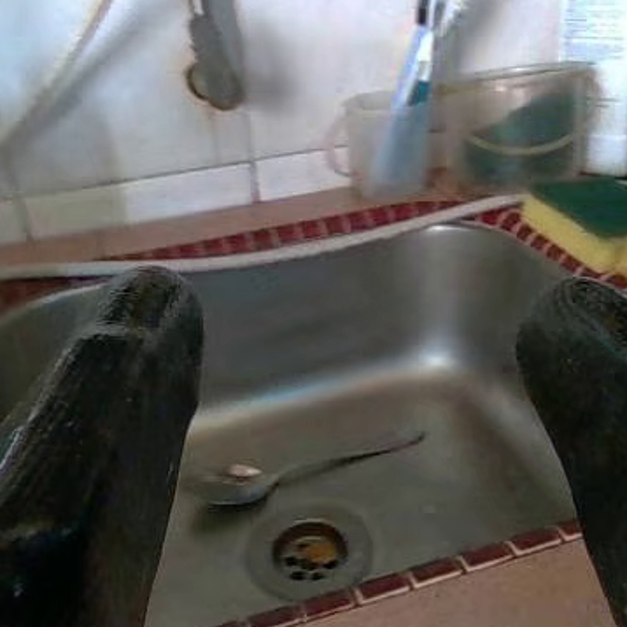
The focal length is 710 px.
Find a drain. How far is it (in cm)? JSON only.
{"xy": [312, 550], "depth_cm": 47.1}
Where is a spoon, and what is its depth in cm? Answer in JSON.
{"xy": [239, 484], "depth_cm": 51.7}
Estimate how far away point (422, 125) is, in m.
0.560
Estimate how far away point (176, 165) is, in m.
0.581
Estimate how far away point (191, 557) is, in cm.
47.2
